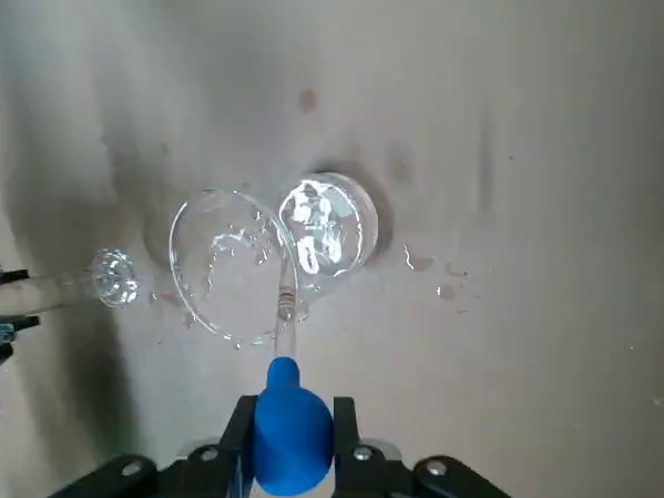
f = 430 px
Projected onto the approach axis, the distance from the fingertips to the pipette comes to 0.6cm.
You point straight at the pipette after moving 0.4cm left and 1.7cm up.
